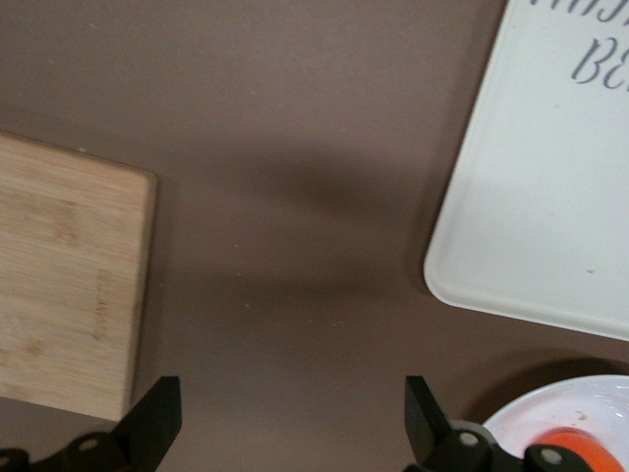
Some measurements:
I need to move sideways to line up with the cutting board seen at (x=77, y=210), and the move is 172 mm left.
The cutting board seen at (x=77, y=210) appears at a camera distance of 287 mm.
Per the wrist feed, pointing the jaws at the cutting board seen at (x=77, y=210) needs a move up.
